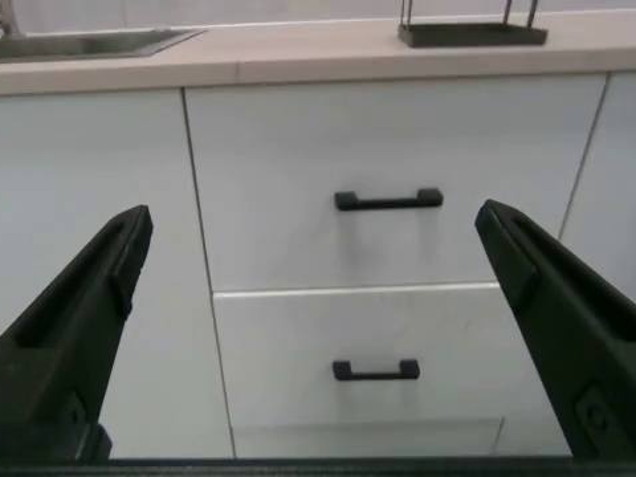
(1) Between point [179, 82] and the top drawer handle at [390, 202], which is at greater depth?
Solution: The top drawer handle at [390, 202].
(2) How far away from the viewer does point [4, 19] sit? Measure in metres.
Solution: 0.683 metres.
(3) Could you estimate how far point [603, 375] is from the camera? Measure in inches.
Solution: 3.2 inches.
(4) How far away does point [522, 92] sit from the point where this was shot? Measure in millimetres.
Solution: 400 millimetres.
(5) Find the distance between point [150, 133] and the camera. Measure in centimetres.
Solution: 37.5 centimetres.
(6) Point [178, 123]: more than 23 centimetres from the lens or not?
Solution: Yes.
